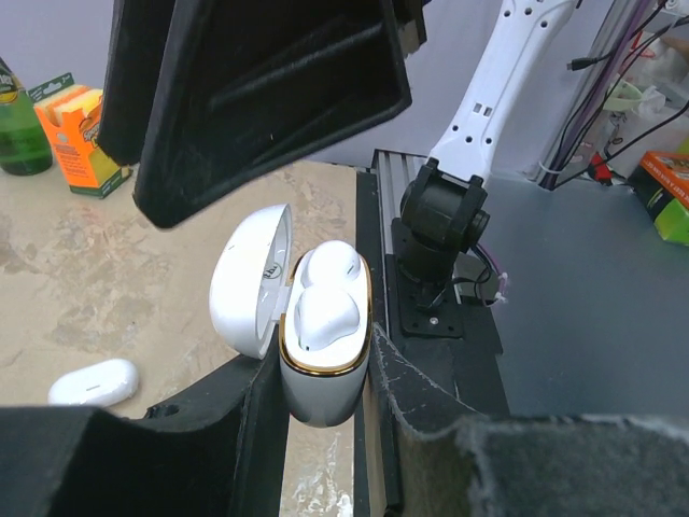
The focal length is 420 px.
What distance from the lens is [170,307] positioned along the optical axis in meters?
0.44

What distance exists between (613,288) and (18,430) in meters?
0.66

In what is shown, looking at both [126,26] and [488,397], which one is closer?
[126,26]

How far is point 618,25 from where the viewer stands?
22.40 inches

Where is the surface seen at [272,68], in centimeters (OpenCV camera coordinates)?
(-2.0, -5.0, 10.9)

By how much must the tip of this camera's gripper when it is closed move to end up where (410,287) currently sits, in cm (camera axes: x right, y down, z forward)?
(7.9, 0.6, 35.3)

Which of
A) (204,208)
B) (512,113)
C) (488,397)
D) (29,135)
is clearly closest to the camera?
(204,208)

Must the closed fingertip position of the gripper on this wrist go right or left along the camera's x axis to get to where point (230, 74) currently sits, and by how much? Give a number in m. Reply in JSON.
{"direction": "left", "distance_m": 0.022}

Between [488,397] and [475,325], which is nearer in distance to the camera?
[488,397]

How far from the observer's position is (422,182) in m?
0.42

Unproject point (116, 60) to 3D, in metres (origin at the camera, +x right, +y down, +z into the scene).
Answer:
(-0.073, -0.063, 0.129)

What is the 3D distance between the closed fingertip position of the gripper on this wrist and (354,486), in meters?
0.25

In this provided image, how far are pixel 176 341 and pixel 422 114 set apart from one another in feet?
1.69

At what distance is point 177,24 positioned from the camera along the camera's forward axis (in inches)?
3.67

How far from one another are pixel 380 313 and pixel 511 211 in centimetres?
31.2

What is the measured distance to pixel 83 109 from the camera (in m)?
0.48

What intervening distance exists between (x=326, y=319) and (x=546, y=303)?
0.49 m

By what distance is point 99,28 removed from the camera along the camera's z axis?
0.60 metres

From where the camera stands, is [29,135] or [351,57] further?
[29,135]

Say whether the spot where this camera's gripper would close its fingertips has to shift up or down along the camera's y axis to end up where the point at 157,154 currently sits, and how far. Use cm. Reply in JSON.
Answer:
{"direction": "up", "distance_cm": 5.1}

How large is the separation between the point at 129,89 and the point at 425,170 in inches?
12.53

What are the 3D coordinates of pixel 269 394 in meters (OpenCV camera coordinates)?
(-0.018, 0.029, 0.092)

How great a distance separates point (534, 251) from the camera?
23.45 inches

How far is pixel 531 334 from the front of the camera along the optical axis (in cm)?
48.2

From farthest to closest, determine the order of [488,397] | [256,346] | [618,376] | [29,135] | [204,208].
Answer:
[29,135]
[618,376]
[488,397]
[204,208]
[256,346]

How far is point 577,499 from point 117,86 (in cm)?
15.6

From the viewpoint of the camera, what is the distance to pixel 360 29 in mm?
109
